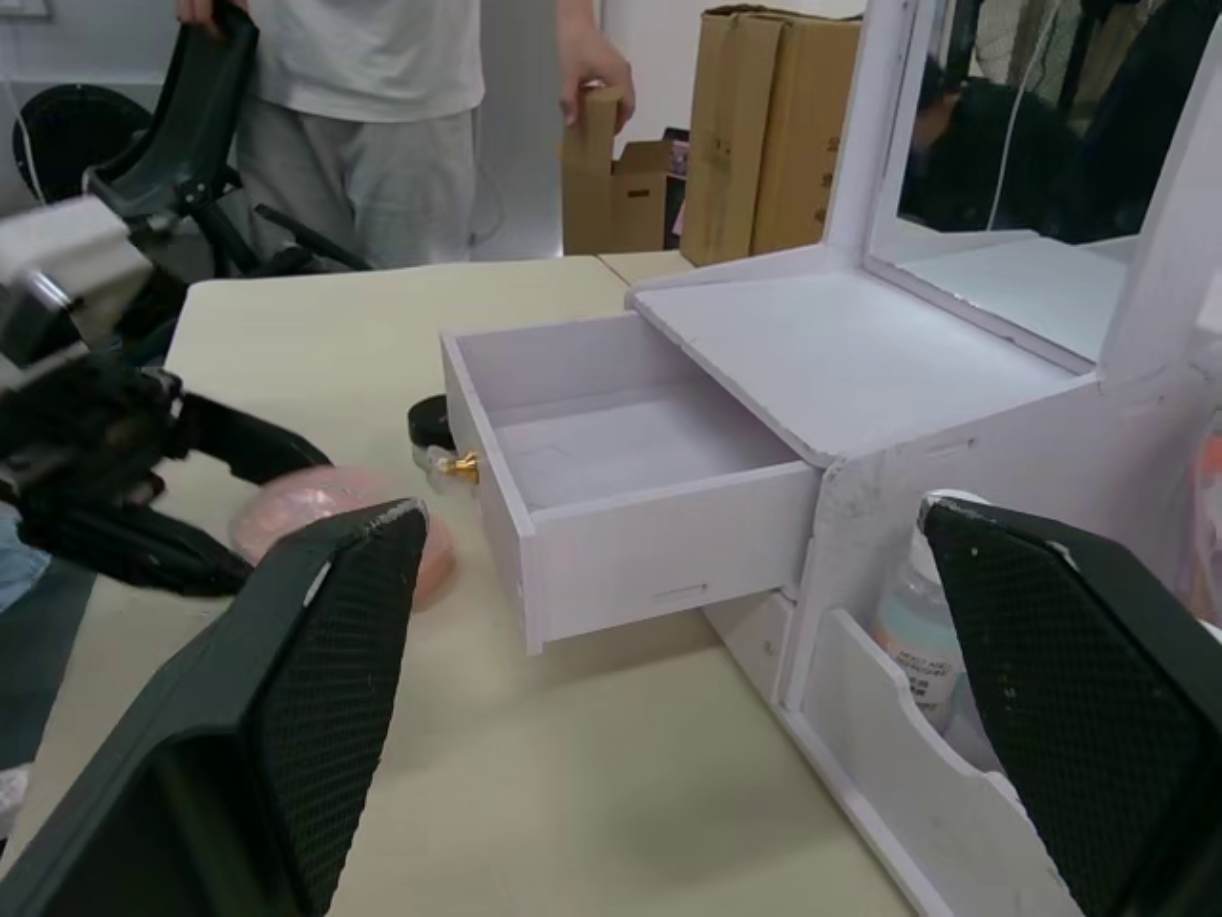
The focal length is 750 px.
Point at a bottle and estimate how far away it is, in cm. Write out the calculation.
Pixel: (913, 625)
Edges: (895, 568), (944, 731)
Size in the image = √((944 − 895)² + (731 − 568)²) = 170 px
Physical size ≈ 5.5 cm
Distance = focal length × physical size ÷ size in the image = 750 × 5.5 ÷ 170 = 24.3 cm
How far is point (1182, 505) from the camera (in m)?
0.273
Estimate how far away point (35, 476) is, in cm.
23.2
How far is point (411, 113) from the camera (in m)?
1.065
